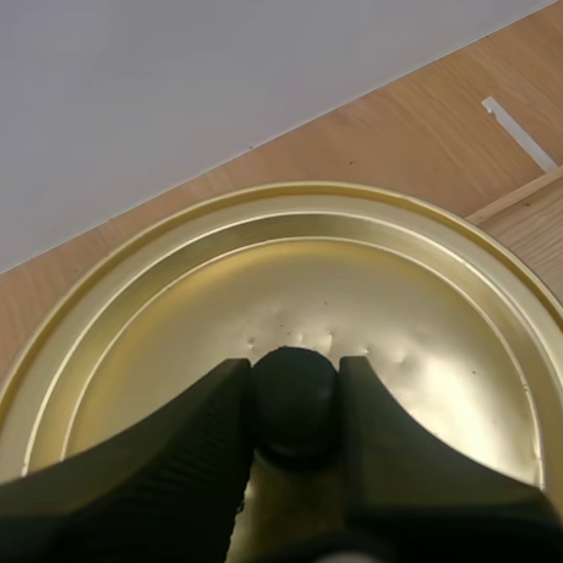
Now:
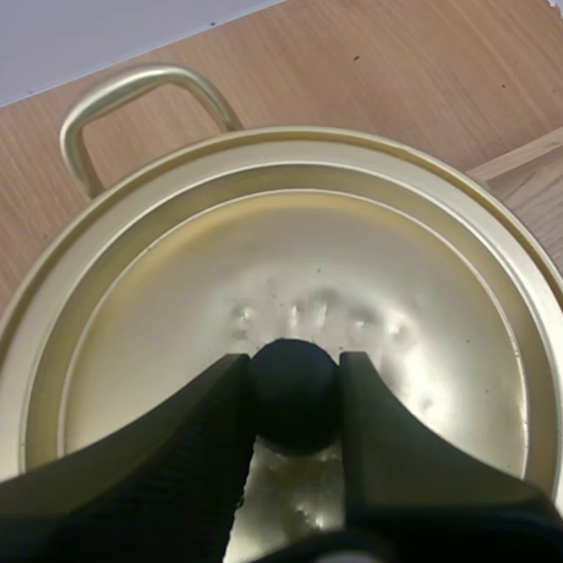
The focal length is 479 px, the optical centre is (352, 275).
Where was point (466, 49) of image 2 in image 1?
[427, 149]
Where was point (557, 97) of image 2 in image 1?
[493, 178]
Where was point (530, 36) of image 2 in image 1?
[473, 136]
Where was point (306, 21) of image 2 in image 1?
[314, 139]
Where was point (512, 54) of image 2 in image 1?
[459, 150]
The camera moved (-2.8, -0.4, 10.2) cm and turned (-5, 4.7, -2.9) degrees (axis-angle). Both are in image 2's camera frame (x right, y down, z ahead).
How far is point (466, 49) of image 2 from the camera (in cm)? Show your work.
Same point in image 1: (427, 149)
Lens distortion: small
Corrected for the turn = (427, 149) rotated by (5, -4.7, 2.9) degrees = (396, 108)
Disparity in x = 396 - 466 = -70 px
Pixels from centre = 396 - 352 = 44 px
Depth = (focal length * move right - pixels from centre * move ahead) / disparity = (479 * (-2.8) - 44 * 10.2) / (-70) = (-1341.2 - 448.8) / (-70) = -1790 / (-70) = 25.6 cm
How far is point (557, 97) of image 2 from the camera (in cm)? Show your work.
Same point in image 1: (493, 178)
Lens distortion: small
Corrected for the turn = (493, 178) rotated by (5, -4.7, 2.9) degrees = (459, 142)
Disparity in x = 459 - 557 = -98 px
Pixels from centre = 459 - 352 = 107 px
Depth = (focal length * move right - pixels from centre * move ahead) / disparity = (479 * (-2.8) - 107 * 10.2) / (-98) = (-1341.2 - 1091.4) / (-98) = -2432.6 / (-98) = 24.8 cm
